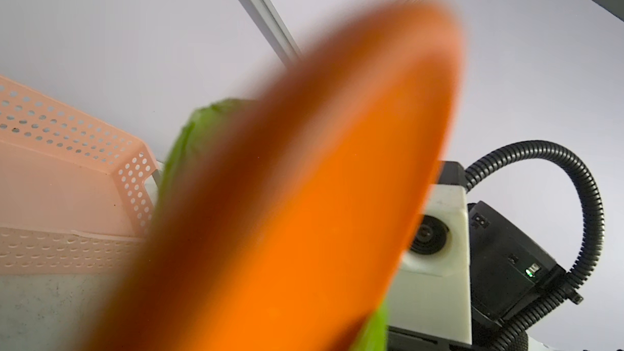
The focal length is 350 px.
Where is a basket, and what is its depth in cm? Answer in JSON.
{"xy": [24, 180], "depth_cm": 43.8}
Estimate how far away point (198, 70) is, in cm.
69.5
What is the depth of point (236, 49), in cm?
71.1
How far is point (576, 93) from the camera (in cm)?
71.2
